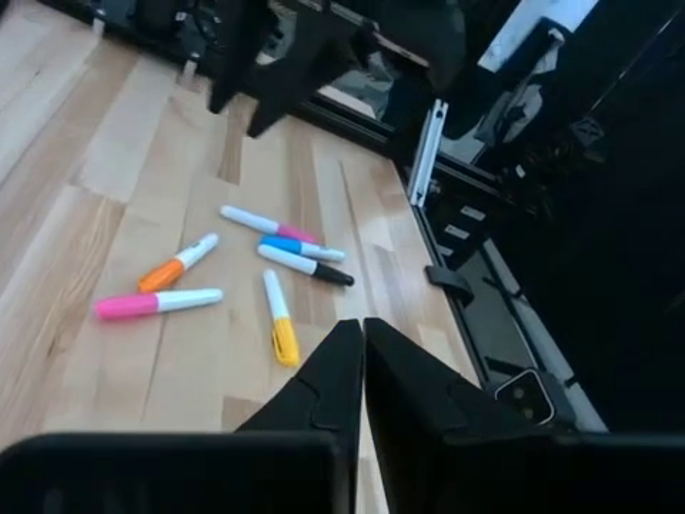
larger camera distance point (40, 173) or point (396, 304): Point (396, 304).
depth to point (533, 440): 1.5 in.
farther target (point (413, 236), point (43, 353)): Point (413, 236).
